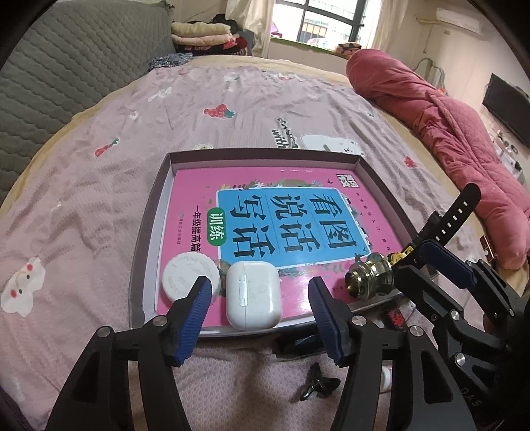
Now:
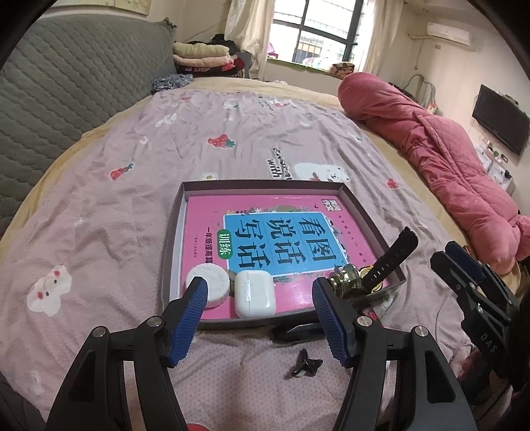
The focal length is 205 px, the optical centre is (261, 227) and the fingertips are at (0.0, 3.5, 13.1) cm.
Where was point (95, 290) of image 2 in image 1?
[65, 286]
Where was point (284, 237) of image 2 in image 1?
[293, 217]
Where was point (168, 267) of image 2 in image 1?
[142, 257]
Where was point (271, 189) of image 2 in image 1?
[276, 159]
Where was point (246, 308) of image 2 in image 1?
[240, 313]
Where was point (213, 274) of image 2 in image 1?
[198, 266]
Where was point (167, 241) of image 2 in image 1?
[144, 223]
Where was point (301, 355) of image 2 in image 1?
[313, 372]
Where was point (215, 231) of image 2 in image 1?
[206, 210]
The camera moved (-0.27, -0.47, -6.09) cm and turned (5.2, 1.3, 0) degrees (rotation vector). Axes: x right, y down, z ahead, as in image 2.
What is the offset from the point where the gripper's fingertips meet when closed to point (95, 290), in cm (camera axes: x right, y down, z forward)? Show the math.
In image 1: (65, 286)
Lens distortion: too large to triangulate
Depth ≈ 18.2 cm
Right of the camera ≈ -20.5 cm
Down from the camera ≈ 7.8 cm
Offset = (right, down, depth) − fingertips = (-20.5, 7.8, 18.2) − (0.0, 3.5, 13.1) = (-20.5, 4.3, 5.1) cm
If I closed now, would that point be between the fingertips? no
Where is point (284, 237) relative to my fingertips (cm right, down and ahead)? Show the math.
In image 1: (293, 217)
Lens distortion: small
Without the rotation = (293, 217) rotated by (-5.2, -1.3, 0) degrees = (288, 236)
Parallax in x = 288 − 284 = 4 px, too small to triangulate
Depth ≈ 29.3 cm
Right of the camera = (x − centre x) × depth / focal length = (284 − 261) × 29.3 / 205 = 3.3 cm
Down from the camera = (y − centre y) × depth / focal length = (237 − 227) × 29.3 / 205 = 1.4 cm
Offset = (right, down, depth) − fingertips = (3.3, 1.4, 29.3) − (0.0, 3.5, 13.1) = (3.3, -2.1, 16.2) cm
If I closed now, would that point be between the fingertips? no
